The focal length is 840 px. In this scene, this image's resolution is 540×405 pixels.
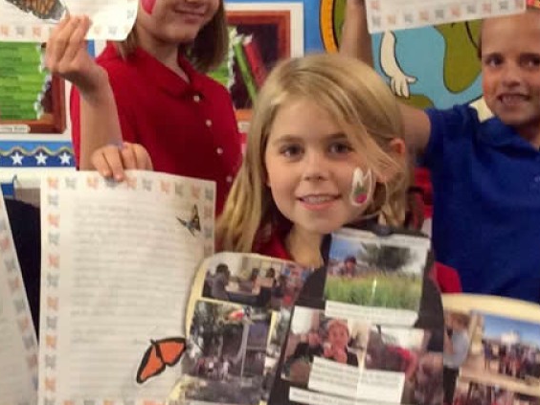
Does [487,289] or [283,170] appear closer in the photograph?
[283,170]

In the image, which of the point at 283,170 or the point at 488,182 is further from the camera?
the point at 488,182

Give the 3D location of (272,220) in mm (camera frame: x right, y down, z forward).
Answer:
(3, 24, 1125)

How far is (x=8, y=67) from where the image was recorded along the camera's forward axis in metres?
1.91

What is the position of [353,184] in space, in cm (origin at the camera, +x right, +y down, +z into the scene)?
(10, -2, 103)

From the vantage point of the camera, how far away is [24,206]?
44.4 inches

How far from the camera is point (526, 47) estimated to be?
1342 millimetres

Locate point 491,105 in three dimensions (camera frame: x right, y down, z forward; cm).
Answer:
(36, -16, 137)

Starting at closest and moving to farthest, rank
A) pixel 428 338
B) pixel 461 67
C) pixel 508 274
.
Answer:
pixel 428 338
pixel 508 274
pixel 461 67

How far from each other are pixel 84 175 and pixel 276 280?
0.26 metres

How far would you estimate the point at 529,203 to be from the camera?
129 centimetres

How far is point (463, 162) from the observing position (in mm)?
1370

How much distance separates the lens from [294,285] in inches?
39.1

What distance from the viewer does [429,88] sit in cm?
187

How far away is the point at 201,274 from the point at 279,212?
0.16 meters

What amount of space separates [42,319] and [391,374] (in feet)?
1.37

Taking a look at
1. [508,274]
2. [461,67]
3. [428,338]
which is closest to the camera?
[428,338]

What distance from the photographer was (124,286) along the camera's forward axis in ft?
3.33

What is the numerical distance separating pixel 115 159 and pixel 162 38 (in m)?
0.38

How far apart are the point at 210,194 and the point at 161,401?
0.85ft

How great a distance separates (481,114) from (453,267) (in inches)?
24.3

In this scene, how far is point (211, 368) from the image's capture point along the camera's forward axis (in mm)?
976

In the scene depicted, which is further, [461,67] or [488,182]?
[461,67]
